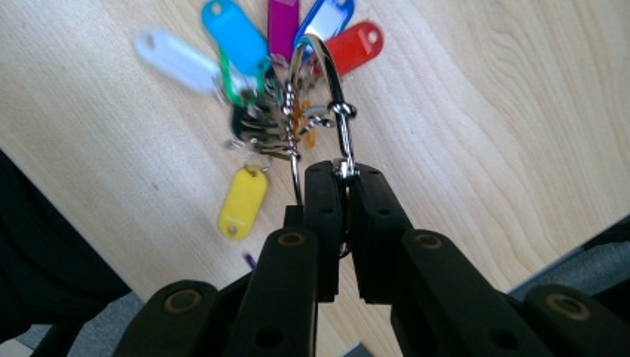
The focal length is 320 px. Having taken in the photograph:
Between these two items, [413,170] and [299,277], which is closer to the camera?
[299,277]

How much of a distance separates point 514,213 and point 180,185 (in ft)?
0.774

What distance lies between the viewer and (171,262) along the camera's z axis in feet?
0.676

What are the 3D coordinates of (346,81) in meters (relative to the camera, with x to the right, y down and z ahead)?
(0.020, -0.060, 0.196)

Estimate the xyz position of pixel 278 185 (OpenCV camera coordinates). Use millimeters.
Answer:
(-22, 4, 205)

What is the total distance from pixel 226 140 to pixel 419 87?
12.5 centimetres

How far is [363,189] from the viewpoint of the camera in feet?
0.314

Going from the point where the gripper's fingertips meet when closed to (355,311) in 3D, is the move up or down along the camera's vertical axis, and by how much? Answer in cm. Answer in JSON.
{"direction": "down", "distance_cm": 9.0}

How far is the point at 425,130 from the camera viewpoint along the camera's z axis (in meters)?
0.212

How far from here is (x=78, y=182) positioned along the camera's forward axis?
0.610ft

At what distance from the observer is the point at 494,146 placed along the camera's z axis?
0.222 m

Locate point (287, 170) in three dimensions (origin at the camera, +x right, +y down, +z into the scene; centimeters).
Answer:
(-1.6, -0.6, 20.4)

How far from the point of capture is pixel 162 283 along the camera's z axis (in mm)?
208

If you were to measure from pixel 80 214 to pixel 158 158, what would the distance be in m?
0.058

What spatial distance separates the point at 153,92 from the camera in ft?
0.594

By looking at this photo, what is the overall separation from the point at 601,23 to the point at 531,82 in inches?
2.30

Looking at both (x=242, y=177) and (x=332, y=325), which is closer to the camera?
(x=242, y=177)

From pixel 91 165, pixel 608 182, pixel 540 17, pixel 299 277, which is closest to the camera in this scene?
pixel 299 277

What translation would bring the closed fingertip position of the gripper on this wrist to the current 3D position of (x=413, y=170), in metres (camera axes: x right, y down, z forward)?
(0.059, -0.014, 0.105)

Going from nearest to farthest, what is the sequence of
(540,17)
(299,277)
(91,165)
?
(299,277), (91,165), (540,17)

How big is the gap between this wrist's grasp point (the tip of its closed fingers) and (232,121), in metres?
0.103

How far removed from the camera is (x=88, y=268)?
0.263 meters

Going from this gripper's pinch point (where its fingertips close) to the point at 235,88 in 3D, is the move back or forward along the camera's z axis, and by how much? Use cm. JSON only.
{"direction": "forward", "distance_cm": 6.8}

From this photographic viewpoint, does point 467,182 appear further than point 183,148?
Yes

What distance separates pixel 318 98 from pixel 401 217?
0.129m

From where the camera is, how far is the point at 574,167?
9.34 inches

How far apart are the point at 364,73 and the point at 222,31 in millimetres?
85
